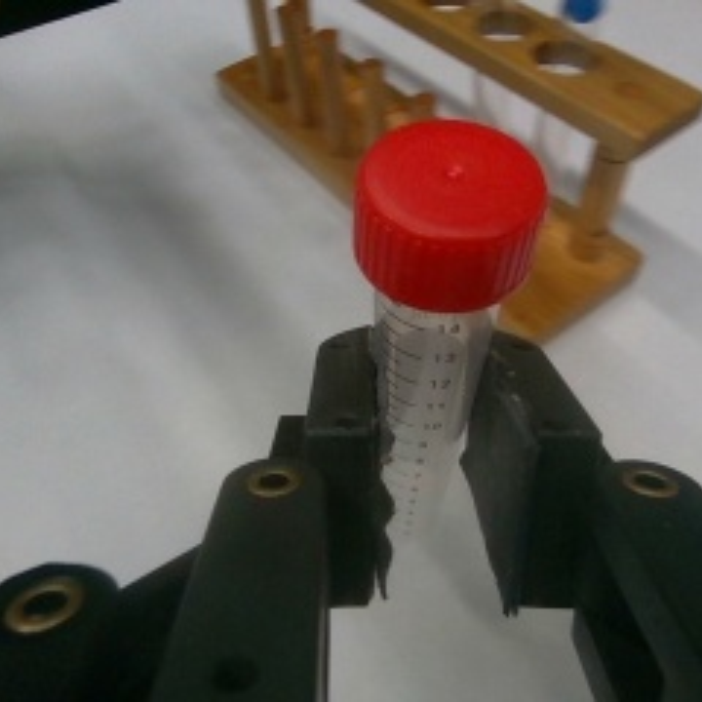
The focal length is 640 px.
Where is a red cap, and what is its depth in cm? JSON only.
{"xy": [451, 197], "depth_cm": 5.4}
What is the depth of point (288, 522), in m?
0.064
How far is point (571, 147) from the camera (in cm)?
32.2
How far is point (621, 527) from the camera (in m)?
0.063
